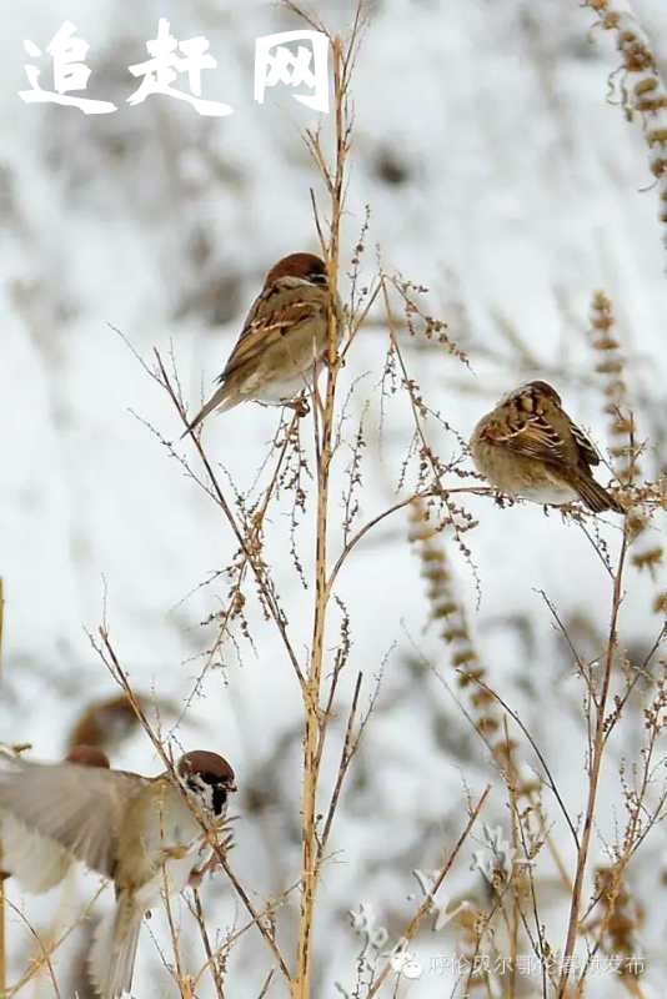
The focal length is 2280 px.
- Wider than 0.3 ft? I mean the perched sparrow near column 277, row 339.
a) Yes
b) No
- b)
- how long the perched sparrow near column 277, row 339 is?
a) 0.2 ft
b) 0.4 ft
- b)
